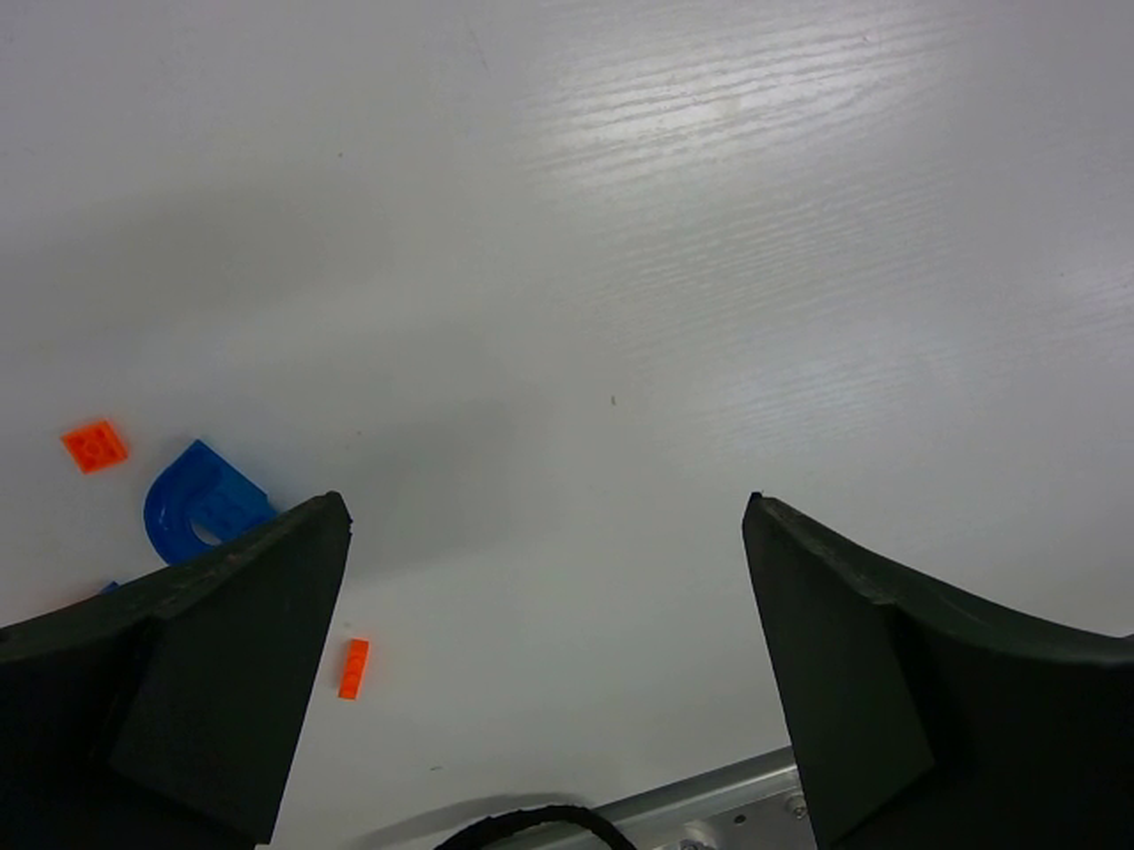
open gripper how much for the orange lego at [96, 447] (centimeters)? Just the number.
2
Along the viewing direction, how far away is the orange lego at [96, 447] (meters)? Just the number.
0.25
